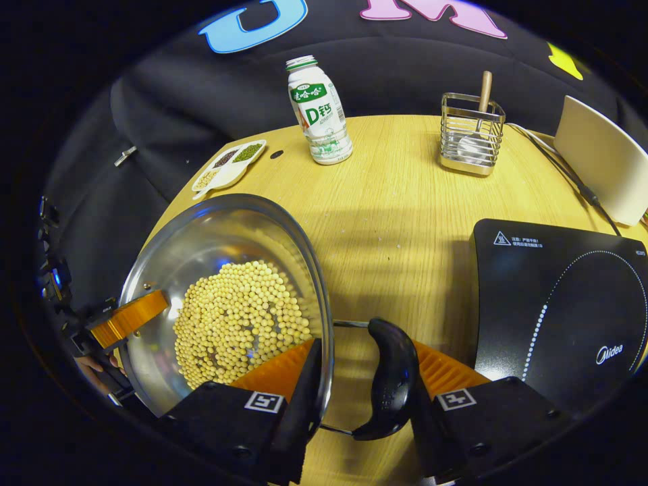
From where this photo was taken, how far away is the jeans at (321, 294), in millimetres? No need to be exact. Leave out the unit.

Not in this picture

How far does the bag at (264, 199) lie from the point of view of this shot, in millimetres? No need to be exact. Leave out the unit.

No bag in view

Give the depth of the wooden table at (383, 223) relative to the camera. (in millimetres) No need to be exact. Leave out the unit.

213

